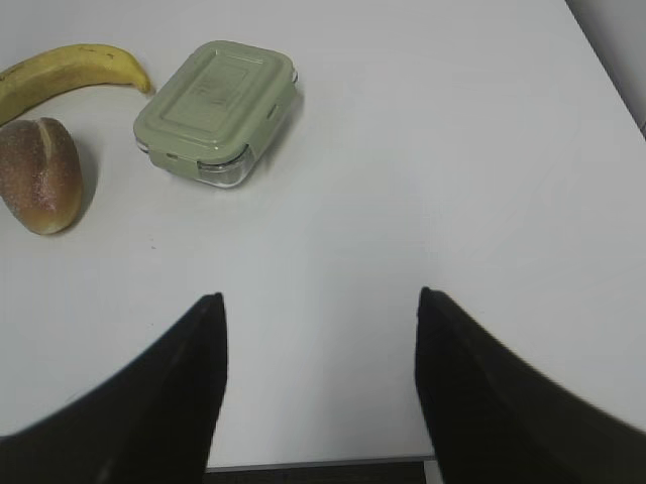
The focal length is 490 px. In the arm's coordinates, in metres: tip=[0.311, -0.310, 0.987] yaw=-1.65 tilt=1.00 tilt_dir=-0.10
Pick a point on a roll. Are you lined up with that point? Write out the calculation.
Roll: pixel (41, 172)
Going straight down, the gripper lands at: (304, 460)
Gap right in the image: about -0.208 m
Gap up in the image: about 0.204 m
Image right, in the arm's axes = (cos(yaw), sin(yaw)) = (cos(-1.65), sin(-1.65)) = (-0.079, -0.997)
Image up, in the arm's axes = (-sin(yaw), cos(yaw)) = (0.997, -0.079)
Move = gap right * image right + gap up * image up = -0.208 * (-0.079, -0.997) + 0.204 * (0.997, -0.079) = (0.220, 0.191) m
Target = tip + move = (0.311, -0.310) + (0.220, 0.191) = (0.531, -0.119) m
Distance to move = sqrt(0.220^2 + 0.191^2) = 0.291 m
Lined up (within 0.02 m)? 0.291 >= 0.02, so no
